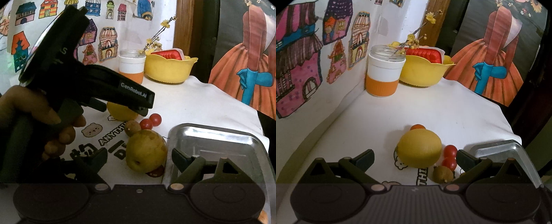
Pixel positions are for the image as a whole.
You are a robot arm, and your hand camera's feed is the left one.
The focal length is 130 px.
which is deeper the yellow-green pear located at x=146, y=151 or the spot at pixel x=165, y=60
the spot at pixel x=165, y=60
which is deeper the lemon located at x=124, y=115 or the spot at pixel x=123, y=93
the lemon located at x=124, y=115
which is deeper the spot at pixel x=127, y=81 or the metal tray located at x=215, y=143
the metal tray located at x=215, y=143
which is deeper the spot at pixel x=194, y=124 or the spot at pixel x=180, y=92
the spot at pixel x=180, y=92
